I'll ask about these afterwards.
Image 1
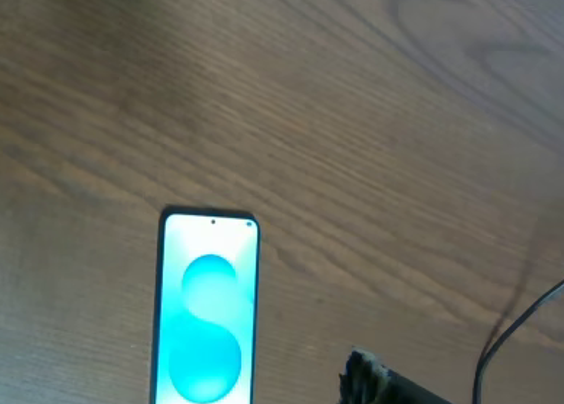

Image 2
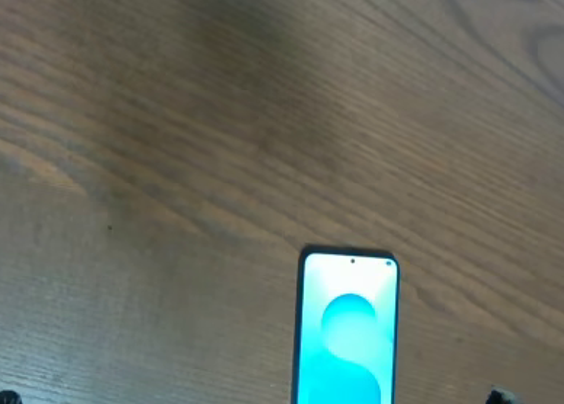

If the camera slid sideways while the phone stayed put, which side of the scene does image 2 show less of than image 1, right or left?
Right
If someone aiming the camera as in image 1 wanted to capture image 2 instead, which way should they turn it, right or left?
Left
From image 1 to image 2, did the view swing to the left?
Yes
